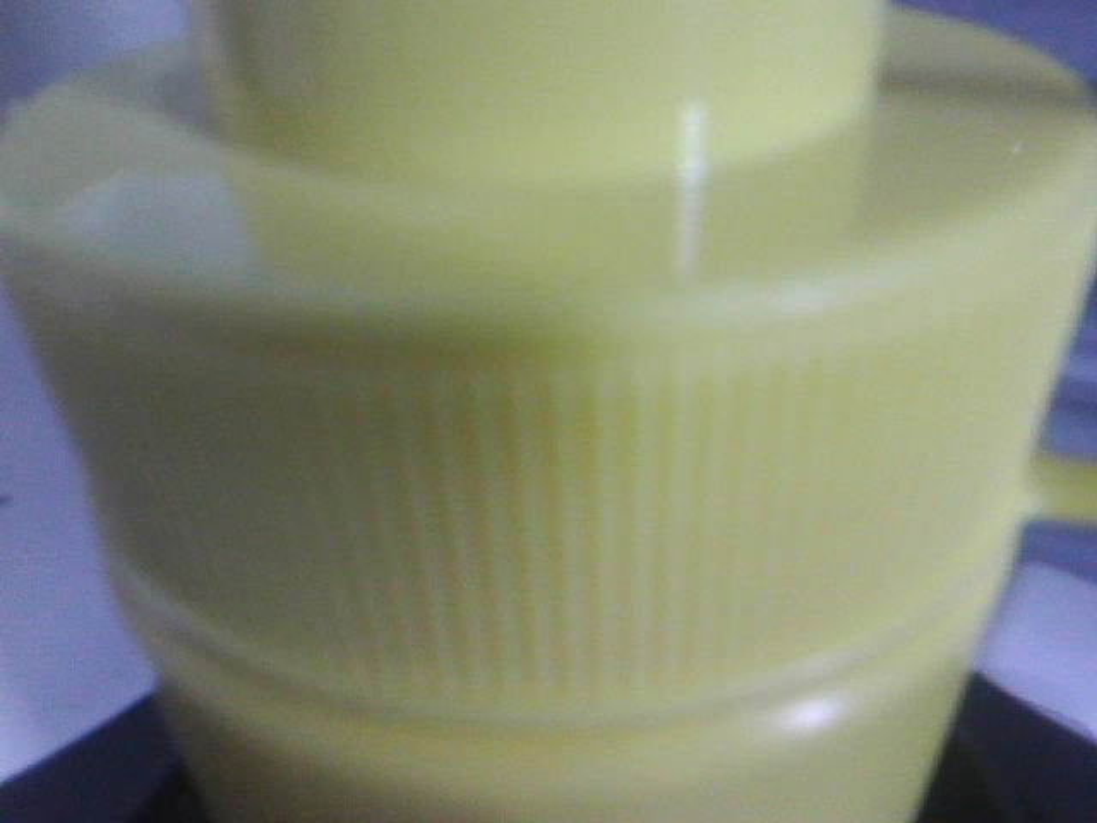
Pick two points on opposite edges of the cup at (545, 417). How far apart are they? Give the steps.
Real span ≈ 27.8 cm
Opposite edges: (67, 417), (1037, 417)
Span in pixels = 1037 - 67 = 970 px
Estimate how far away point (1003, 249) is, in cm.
23.7
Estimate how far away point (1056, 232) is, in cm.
25.2
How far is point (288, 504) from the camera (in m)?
0.145
